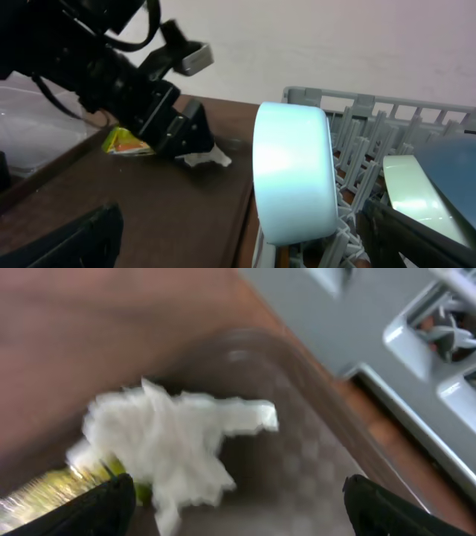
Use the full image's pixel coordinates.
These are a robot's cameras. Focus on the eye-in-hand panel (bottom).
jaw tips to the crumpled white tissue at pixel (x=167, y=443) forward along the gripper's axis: 4.3 centimetres.
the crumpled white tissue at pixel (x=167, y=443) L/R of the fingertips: Left.
